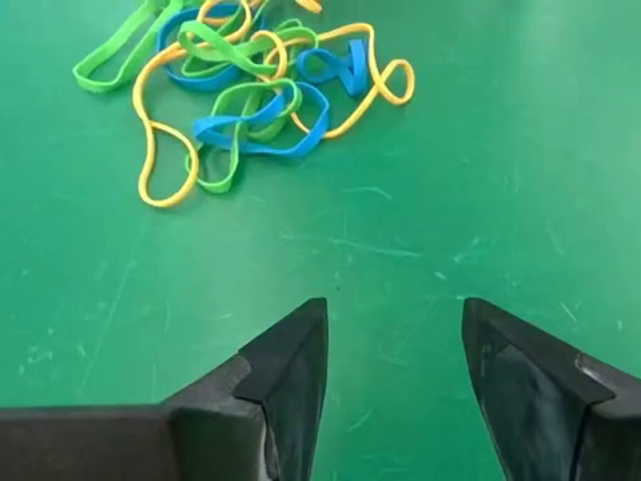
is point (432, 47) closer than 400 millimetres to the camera Yes
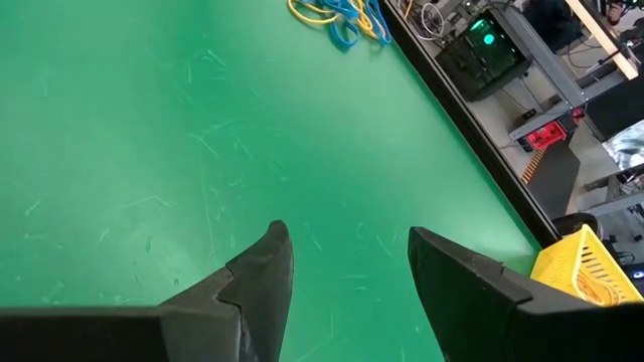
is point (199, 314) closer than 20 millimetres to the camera No
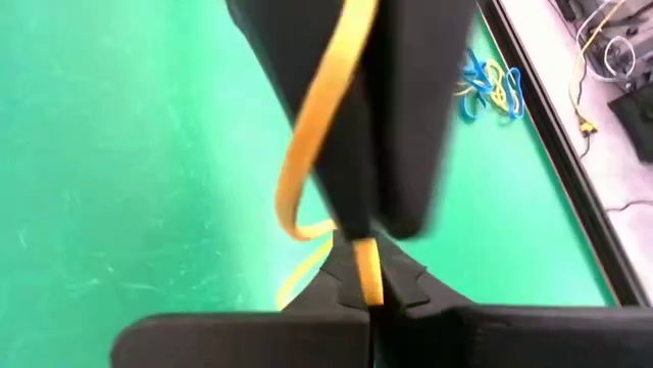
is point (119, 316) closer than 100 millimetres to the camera No
